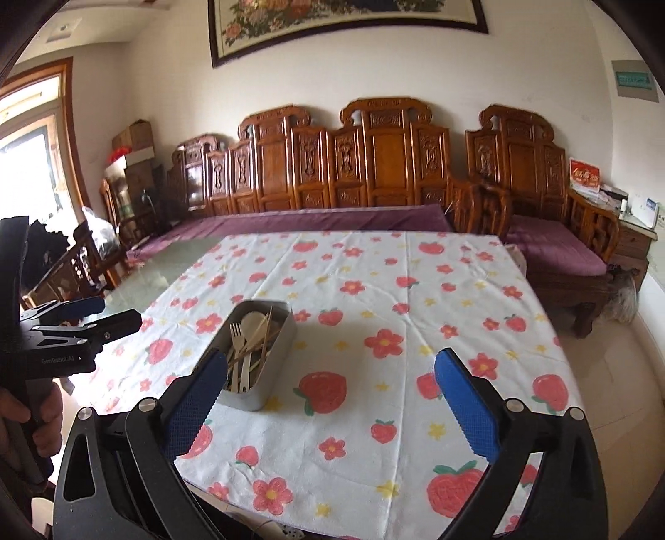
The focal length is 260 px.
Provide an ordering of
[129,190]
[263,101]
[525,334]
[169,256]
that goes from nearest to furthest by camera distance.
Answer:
1. [525,334]
2. [169,256]
3. [263,101]
4. [129,190]

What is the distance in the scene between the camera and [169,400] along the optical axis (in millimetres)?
71

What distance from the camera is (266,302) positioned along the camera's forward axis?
0.488m

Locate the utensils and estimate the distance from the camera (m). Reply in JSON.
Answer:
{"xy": [249, 339], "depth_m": 0.444}

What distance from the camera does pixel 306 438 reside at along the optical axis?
299mm

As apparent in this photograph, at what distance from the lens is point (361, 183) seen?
1.366 metres

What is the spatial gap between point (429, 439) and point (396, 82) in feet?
5.185

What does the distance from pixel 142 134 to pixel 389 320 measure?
7.864ft

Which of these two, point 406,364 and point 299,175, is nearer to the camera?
point 406,364

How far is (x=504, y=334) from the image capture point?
39.4 cm

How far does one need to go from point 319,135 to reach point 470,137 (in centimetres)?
86.7

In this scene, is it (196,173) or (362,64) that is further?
(196,173)

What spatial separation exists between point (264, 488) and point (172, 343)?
381mm

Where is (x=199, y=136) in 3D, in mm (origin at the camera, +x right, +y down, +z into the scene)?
(-990, -1088, 1520)

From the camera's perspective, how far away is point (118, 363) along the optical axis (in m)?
0.425

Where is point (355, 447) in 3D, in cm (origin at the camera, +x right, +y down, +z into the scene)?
(3.2, 21.7, 28.1)

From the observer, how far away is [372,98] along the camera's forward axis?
115.5 centimetres

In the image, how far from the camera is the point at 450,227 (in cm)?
105.8

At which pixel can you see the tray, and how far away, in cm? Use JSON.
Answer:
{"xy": [270, 374], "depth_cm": 36.6}
